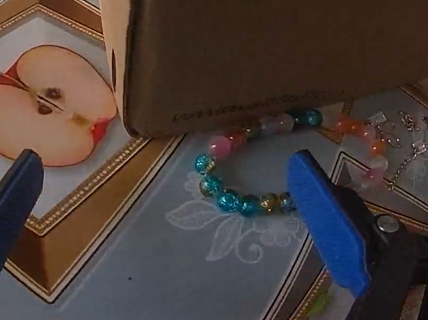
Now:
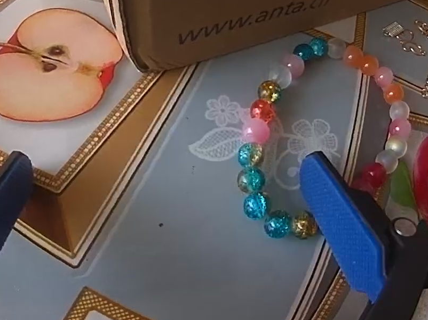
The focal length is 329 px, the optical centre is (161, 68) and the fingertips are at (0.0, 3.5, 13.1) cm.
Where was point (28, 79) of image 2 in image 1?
[23, 117]
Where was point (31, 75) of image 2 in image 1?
[25, 114]
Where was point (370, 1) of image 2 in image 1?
[361, 90]
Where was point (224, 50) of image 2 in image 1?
[212, 126]
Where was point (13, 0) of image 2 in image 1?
[16, 27]
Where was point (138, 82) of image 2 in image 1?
[127, 144]
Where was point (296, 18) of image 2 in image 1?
[286, 105]
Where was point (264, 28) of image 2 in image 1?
[254, 111]
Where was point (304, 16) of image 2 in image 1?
[294, 103]
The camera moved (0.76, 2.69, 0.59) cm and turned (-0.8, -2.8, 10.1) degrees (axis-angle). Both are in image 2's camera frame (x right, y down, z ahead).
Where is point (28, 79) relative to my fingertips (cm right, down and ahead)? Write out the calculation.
In image 1: (23, 117)
Lens distortion: too large to triangulate
Depth: about 13.8 cm
Right of the camera: about -5.9 cm
Down from the camera: about 0.5 cm
Offset = (right, down, depth) - fingertips = (-5.9, 0.5, 13.8) - (0.0, 3.5, 13.1) = (-5.9, -3.0, 0.7) cm
Between the fingers? no
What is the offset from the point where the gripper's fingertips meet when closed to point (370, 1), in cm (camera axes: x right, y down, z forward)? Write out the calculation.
In image 1: (361, 90)
Lens distortion: too large to triangulate
Depth: about 15.4 cm
Right of the camera: about 11.6 cm
Down from the camera: about -3.7 cm
Offset = (right, down, depth) - fingertips = (11.6, -3.7, 15.4) - (0.0, 3.5, 13.1) = (11.6, -7.2, 2.3) cm
Between the fingers? no
